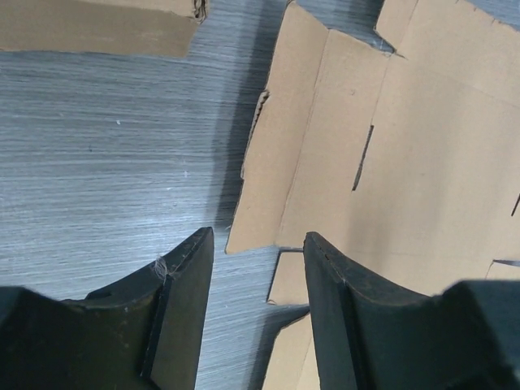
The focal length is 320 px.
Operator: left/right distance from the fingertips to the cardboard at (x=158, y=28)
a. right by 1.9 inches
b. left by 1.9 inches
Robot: b
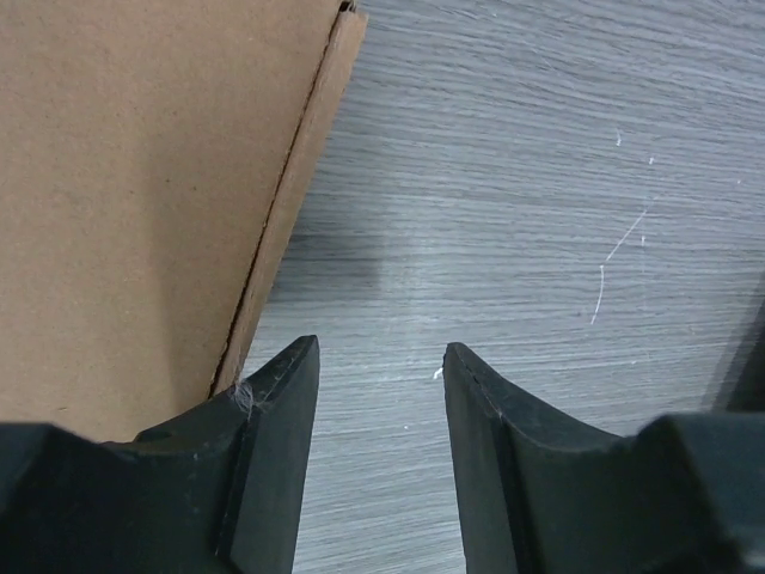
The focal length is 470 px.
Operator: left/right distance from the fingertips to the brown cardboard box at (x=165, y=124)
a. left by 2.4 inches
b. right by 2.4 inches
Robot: a
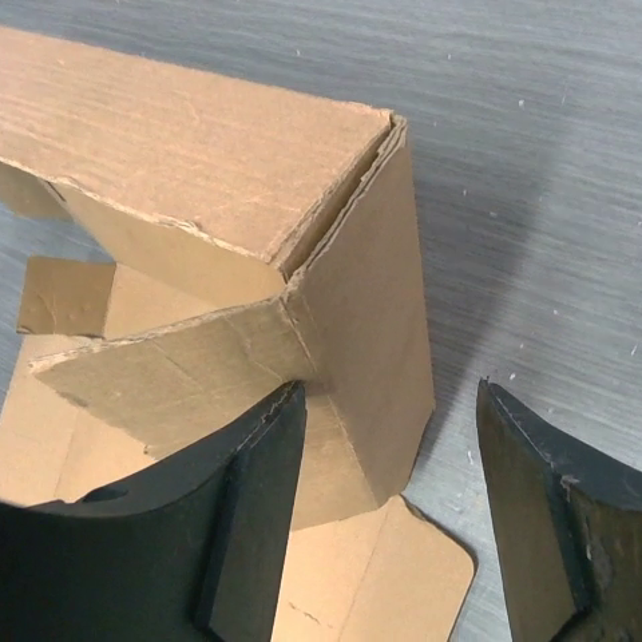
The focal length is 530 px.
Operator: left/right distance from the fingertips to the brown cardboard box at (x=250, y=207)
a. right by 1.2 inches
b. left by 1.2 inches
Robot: b
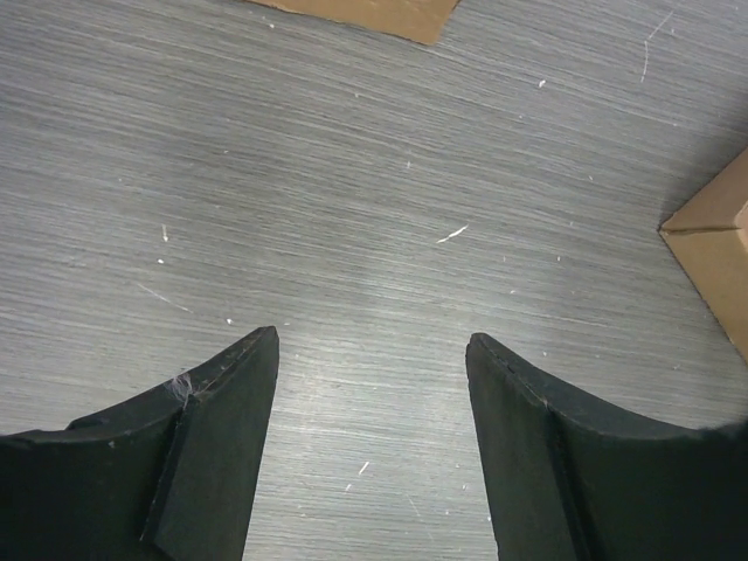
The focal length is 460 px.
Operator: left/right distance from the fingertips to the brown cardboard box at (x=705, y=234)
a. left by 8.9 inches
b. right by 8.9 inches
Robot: b
